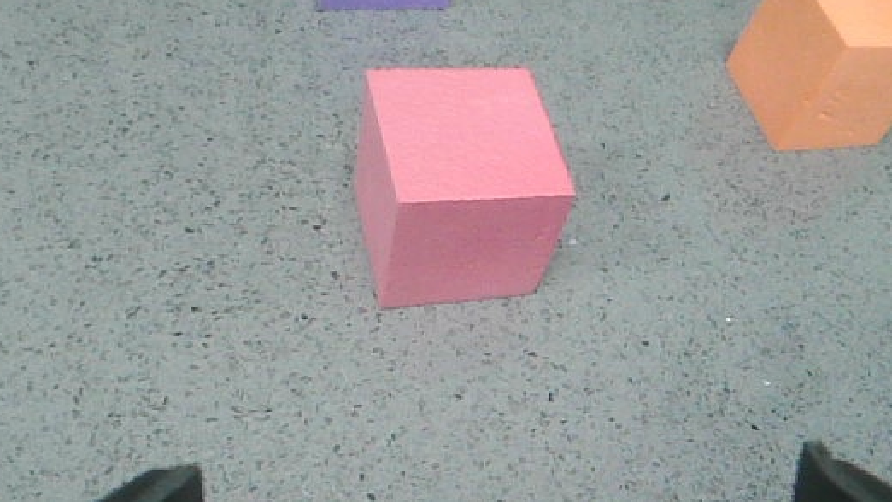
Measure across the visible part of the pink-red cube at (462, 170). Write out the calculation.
Real size ~ 8.0 cm
Endpoints: (453, 69), (474, 297)
Apparent size = sqrt((474 - 453)**2 + (297 - 69)**2) = 229 px
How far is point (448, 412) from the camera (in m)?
0.28
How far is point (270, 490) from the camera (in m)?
0.26
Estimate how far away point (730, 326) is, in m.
0.33
